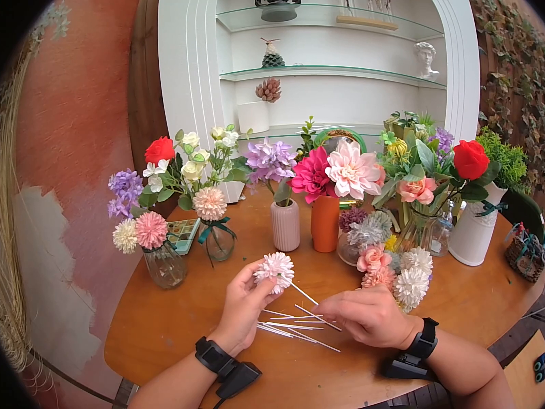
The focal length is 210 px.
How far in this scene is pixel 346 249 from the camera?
43.0 cm

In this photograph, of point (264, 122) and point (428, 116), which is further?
point (264, 122)

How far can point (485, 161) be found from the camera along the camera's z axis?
0.165 m

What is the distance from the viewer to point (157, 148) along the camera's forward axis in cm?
33.4

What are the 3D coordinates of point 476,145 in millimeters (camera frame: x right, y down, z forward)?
(276, -87, 174)

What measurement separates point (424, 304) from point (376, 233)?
18.0 centimetres

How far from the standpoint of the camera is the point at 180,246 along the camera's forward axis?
0.495m

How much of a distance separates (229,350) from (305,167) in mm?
318

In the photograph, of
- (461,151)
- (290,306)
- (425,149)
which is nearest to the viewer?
(461,151)

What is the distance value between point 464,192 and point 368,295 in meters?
0.227

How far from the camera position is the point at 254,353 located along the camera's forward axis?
272mm

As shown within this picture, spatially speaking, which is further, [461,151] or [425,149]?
[425,149]

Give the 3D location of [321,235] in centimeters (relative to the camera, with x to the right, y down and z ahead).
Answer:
(11.0, 6.9, 45.4)

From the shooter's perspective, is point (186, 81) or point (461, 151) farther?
point (186, 81)

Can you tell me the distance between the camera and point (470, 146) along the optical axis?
0.578 feet

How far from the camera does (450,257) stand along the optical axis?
363mm

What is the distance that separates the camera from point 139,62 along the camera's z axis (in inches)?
24.38

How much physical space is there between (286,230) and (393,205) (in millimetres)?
371

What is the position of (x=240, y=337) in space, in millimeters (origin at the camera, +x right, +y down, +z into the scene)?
(-46, 179, 240)

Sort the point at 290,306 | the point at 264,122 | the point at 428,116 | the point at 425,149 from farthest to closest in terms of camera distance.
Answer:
the point at 264,122 → the point at 428,116 → the point at 290,306 → the point at 425,149

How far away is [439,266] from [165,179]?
607mm

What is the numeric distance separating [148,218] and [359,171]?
0.362 metres

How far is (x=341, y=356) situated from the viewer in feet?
0.812
